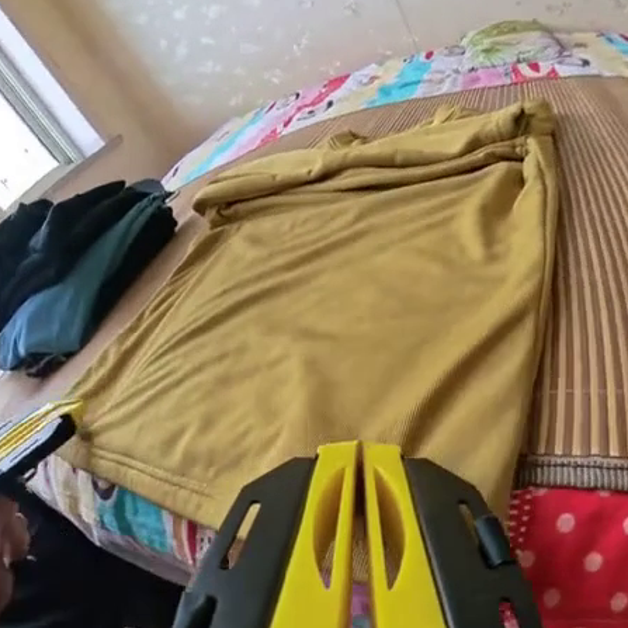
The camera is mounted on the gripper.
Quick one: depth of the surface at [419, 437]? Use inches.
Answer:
~9.3 inches
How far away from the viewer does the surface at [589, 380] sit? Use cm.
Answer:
~22.4 centimetres
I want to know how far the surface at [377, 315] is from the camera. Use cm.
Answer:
~35.9 centimetres
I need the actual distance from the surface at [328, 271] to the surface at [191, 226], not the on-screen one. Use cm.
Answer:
~53.6 centimetres
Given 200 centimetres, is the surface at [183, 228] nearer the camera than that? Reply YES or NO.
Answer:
YES
